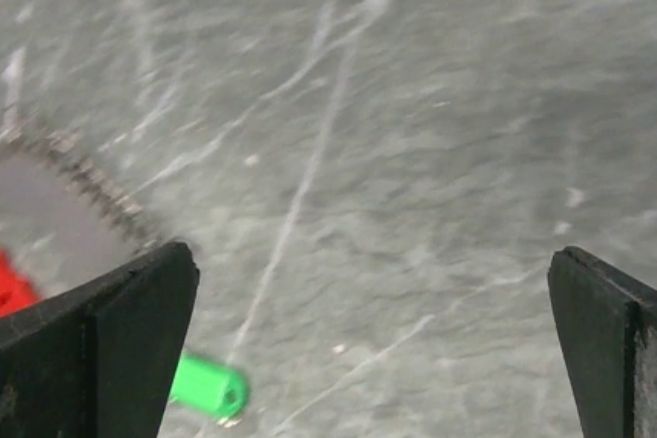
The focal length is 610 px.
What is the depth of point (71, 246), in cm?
33.1
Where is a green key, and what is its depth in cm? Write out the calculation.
Position in the image: (211, 388)
Endpoints: (203, 411), (218, 364)
Size in pixels = √((218 − 203)² + (411 − 364)²) = 49 px
Real size ≈ 2.3 cm
Depth = focal length × real size / size in pixels = 610 × 2.3 / 49 = 28.6 cm
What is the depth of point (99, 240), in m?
0.328
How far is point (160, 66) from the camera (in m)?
0.345
